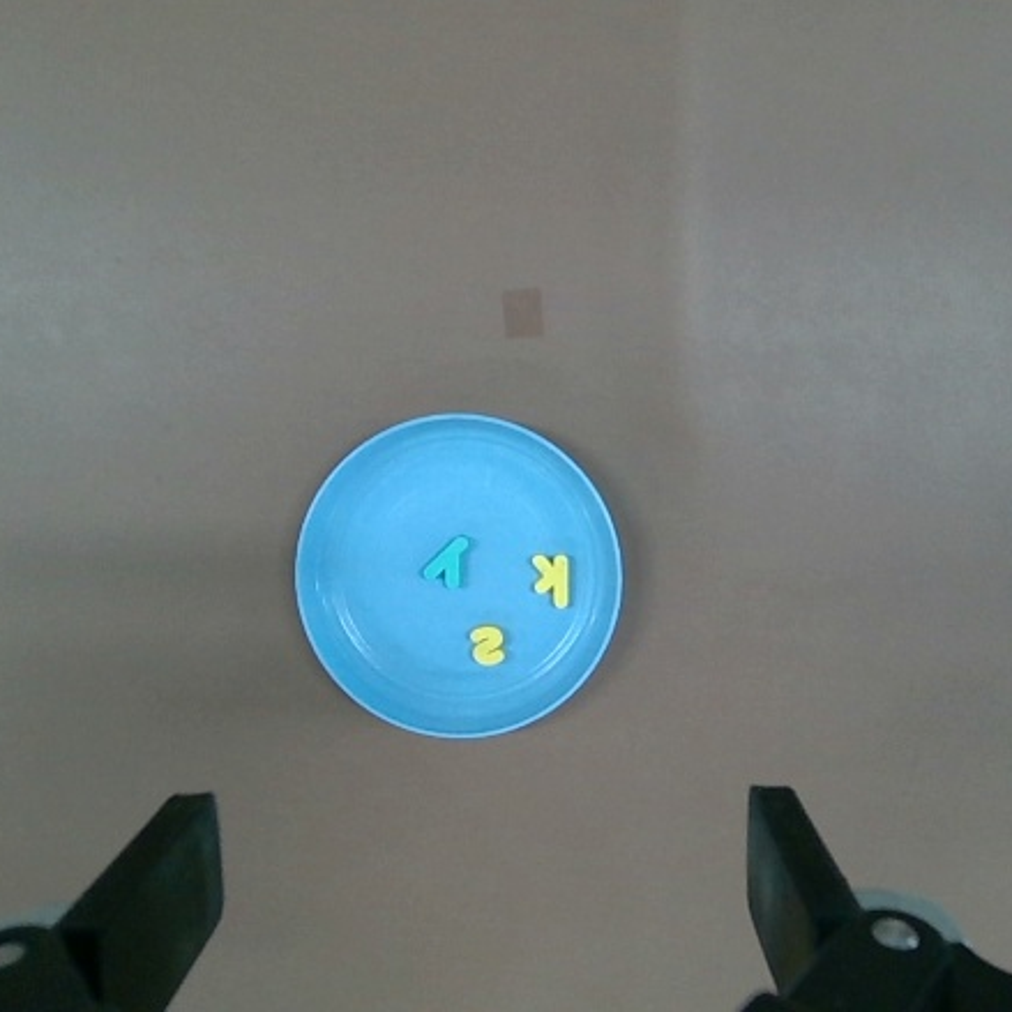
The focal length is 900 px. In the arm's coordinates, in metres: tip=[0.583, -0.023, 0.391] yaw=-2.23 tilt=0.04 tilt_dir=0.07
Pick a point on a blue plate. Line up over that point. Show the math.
Blue plate: pixel (457, 637)
Spot straight below the gripper: (544, 529)
Offset right in the picture ~ -0.056 m
Offset up in the picture ~ -0.068 m
Picture right, in the arm's axes = (cos(yaw), sin(yaw)) = (cos(-2.23), sin(-2.23)) = (-0.612, -0.790)
Picture up, in the arm's axes = (-sin(yaw), cos(yaw)) = (0.790, -0.612)
Move = offset right * picture right + offset up * picture up = -0.056 * (-0.612, -0.790) + (-0.068) * (0.790, -0.612) = (-0.019, 0.086) m
Target = tip + move = (0.583, -0.023) + (-0.019, 0.086) = (0.564, 0.063) m
Distance to move = sqrt((-0.019)**2 + 0.086**2) = 0.088 m
Lined up already (within 0.02 m)? 0.088 >= 0.02, so no
